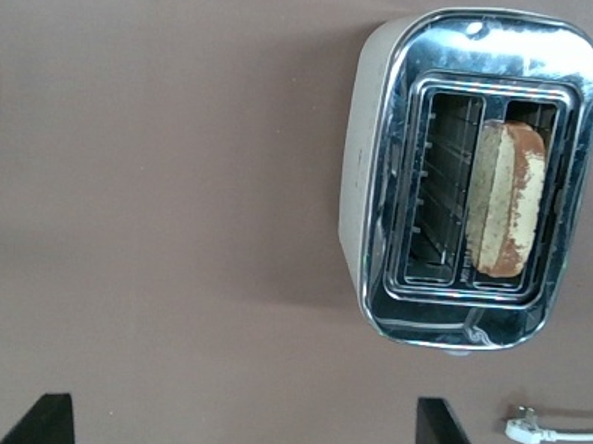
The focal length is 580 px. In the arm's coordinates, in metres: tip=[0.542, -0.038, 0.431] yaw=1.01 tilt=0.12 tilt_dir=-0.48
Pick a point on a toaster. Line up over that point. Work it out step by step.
Toaster: pixel (446, 75)
Spot straight below the gripper: (269, 158)
Gap right in the picture ~ 0.122 m
Gap up in the picture ~ 0.085 m
Picture right, in the arm's axes = (cos(yaw), sin(yaw)) = (cos(1.01), sin(1.01)) = (0.532, 0.847)
Picture up, in the arm's axes = (-sin(yaw), cos(yaw)) = (-0.847, 0.532)
Move = gap right * picture right + gap up * picture up = 0.122 * (0.532, 0.847) + 0.085 * (-0.847, 0.532) = (-0.007, 0.149) m
Target = tip + move = (0.542, -0.038) + (-0.007, 0.149) = (0.535, 0.111) m
Distance to move = sqrt((-0.007)**2 + 0.149**2) = 0.149 m
Lined up already (within 0.02 m)? 0.149 >= 0.02, so no
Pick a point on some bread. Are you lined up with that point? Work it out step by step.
Bread: pixel (511, 155)
Spot straight below the gripper: (269, 158)
Gap right in the picture ~ 0.160 m
Gap up in the picture ~ 0.034 m
Picture right, in the arm's axes = (cos(yaw), sin(yaw)) = (cos(1.01), sin(1.01)) = (0.532, 0.847)
Picture up, in the arm's axes = (-sin(yaw), cos(yaw)) = (-0.847, 0.532)
Move = gap right * picture right + gap up * picture up = 0.160 * (0.532, 0.847) + 0.034 * (-0.847, 0.532) = (0.056, 0.154) m
Target = tip + move = (0.542, -0.038) + (0.056, 0.154) = (0.598, 0.116) m
Distance to move = sqrt(0.056**2 + 0.154**2) = 0.164 m
Lined up (within 0.02 m)? 0.164 >= 0.02, so no
